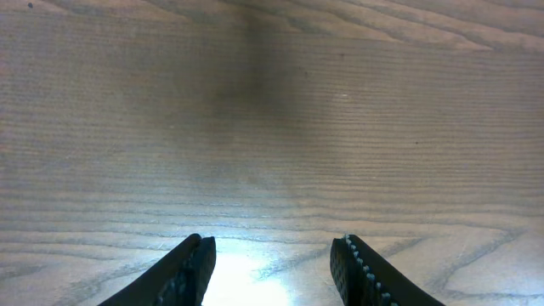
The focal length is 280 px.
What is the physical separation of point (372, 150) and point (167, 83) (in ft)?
0.582

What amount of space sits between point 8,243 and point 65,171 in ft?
0.191

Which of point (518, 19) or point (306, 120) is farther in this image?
point (518, 19)

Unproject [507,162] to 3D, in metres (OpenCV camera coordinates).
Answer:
(0.230, 0.009, 0.270)

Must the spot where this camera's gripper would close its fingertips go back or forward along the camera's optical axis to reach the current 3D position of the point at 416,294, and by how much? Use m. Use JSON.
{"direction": "back", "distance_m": 0.037}

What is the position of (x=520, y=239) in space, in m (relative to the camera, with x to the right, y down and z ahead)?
(0.243, 0.085, 0.270)

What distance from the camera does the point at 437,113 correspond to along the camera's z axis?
0.839 ft

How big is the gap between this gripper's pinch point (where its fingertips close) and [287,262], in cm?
13.9

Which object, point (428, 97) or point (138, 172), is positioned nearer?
point (138, 172)

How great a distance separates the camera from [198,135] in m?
0.212

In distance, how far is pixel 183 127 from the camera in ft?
0.688

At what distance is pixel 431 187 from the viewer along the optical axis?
25.2cm

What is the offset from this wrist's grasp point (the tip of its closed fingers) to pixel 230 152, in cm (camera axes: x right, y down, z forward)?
(-3.3, -3.5, 12.1)

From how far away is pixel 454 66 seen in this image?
261 mm

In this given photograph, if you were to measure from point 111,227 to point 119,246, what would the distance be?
0.015 metres

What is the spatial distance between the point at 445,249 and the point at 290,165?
168mm

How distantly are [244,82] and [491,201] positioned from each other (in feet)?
0.853

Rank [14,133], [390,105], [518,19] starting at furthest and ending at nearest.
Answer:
[518,19], [390,105], [14,133]

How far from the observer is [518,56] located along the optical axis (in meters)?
0.277

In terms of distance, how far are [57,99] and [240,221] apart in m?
0.158

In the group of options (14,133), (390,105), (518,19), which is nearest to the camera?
(14,133)

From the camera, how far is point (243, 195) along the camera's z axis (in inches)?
8.54

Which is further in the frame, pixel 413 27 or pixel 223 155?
pixel 413 27

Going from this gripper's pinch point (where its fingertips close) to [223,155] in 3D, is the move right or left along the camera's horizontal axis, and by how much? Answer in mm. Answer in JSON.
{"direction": "left", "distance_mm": 38}

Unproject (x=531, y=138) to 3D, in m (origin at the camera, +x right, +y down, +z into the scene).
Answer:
(0.261, -0.016, 0.277)

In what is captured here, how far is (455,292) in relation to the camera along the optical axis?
0.830 ft

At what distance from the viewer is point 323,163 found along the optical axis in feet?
0.759
